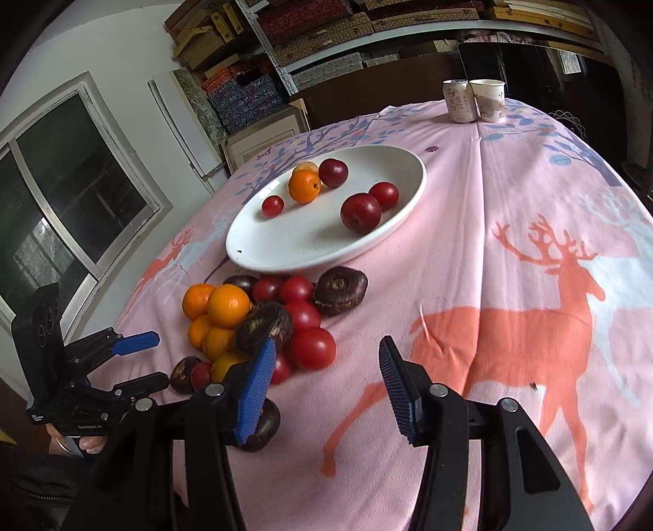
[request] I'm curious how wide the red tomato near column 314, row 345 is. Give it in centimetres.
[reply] I'd estimate 3.0 cm.
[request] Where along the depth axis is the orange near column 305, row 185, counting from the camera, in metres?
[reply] Its depth is about 0.320 m.
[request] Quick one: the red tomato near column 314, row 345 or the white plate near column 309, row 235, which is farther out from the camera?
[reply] I think the white plate.
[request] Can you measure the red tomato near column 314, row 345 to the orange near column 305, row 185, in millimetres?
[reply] About 234 mm, straight-line.
